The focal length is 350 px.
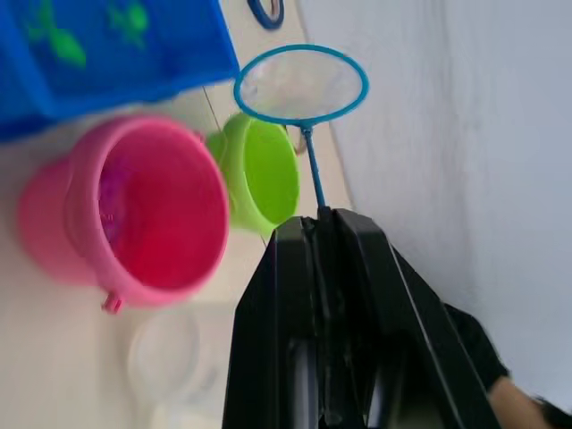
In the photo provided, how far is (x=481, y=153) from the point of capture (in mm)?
710

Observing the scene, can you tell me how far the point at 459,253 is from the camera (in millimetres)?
857

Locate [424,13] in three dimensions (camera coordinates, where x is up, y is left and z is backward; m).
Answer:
(0.359, -0.250, -0.625)

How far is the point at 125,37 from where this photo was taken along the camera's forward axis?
29.4cm

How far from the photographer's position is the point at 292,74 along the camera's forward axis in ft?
0.654

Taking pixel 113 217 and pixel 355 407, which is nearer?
pixel 355 407

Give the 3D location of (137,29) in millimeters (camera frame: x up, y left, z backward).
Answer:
(160, 131, -304)

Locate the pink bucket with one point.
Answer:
(109, 192)

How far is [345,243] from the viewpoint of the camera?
7.3 cm

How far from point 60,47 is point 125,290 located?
0.176 metres

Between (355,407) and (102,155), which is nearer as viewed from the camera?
(355,407)

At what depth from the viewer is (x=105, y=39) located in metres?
0.276

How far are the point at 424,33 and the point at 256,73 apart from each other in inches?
22.51

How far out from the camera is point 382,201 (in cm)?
86.5

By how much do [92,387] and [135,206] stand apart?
0.137 meters

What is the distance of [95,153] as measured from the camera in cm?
18.9

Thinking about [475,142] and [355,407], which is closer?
[355,407]
